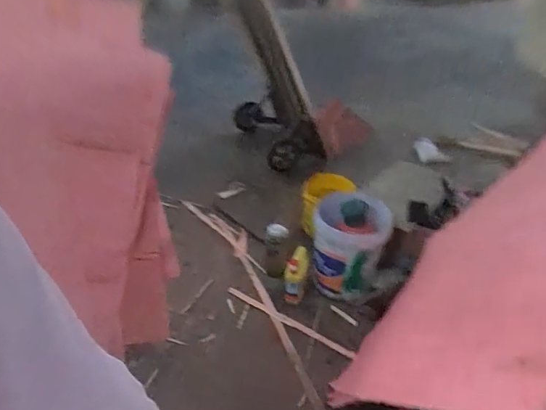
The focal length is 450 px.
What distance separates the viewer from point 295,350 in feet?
5.452

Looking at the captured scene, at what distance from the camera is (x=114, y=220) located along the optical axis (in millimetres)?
1345

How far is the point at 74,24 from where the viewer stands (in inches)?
48.19

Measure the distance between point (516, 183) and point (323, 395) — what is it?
90.9cm

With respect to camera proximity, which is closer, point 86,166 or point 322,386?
point 86,166

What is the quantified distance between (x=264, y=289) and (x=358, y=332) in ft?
1.386

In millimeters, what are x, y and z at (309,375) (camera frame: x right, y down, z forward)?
(129, 602, 1574)

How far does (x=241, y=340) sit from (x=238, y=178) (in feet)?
3.653

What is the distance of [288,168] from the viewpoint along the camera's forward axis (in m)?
2.571

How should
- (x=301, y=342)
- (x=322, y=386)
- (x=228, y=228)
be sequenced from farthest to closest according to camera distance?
(x=228, y=228)
(x=301, y=342)
(x=322, y=386)

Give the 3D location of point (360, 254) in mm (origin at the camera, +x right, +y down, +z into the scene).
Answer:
(319, 181, 1629)

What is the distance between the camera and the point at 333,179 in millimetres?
2000

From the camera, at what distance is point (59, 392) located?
25.1 cm

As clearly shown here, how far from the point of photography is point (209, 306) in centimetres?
184.7

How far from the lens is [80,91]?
4.193 ft

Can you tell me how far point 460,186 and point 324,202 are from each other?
76.7cm

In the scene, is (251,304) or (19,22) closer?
(19,22)

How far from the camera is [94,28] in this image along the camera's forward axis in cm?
121.5

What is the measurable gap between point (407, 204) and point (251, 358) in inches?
37.31

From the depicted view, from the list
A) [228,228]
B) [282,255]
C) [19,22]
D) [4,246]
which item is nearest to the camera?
[4,246]

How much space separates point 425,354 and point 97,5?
3.815 ft

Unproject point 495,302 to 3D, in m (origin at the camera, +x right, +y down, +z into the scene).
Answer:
(0.386, 0.169, 0.765)
